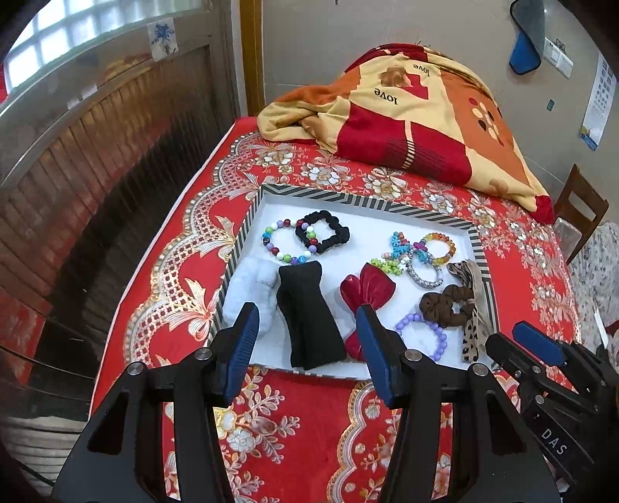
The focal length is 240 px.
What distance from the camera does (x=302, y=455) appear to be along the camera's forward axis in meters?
0.176

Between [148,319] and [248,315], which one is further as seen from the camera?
[148,319]

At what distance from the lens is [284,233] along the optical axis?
31.5 cm

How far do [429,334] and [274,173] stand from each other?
33.8 cm

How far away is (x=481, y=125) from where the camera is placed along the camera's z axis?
410mm

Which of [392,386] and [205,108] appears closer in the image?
[392,386]

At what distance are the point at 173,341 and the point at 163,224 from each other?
0.616 feet

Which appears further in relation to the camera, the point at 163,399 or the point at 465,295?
the point at 465,295

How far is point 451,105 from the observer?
425 millimetres

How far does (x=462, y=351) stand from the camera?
0.231 meters

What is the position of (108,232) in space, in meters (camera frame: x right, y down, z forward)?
(-0.341, -0.036, 0.307)

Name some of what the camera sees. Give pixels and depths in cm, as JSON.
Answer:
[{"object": "striped tray", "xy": [248, 228], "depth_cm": 28.9}]

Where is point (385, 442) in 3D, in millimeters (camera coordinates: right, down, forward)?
(83, 200, 183)

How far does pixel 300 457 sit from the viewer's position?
0.174 metres

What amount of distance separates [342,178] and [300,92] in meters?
0.211

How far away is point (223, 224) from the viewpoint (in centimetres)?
32.2

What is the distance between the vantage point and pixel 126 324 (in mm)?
233

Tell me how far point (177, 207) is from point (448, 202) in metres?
0.473
